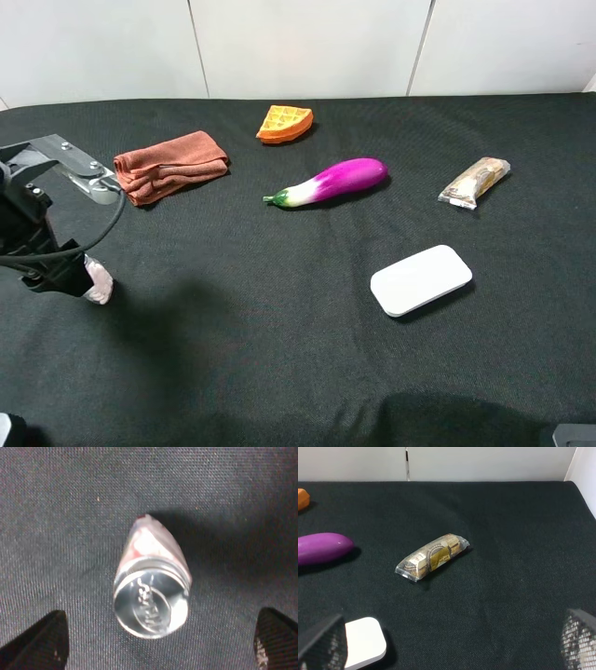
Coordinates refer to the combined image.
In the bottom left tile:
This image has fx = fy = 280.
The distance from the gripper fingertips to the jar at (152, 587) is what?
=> It measures 22 millimeters.
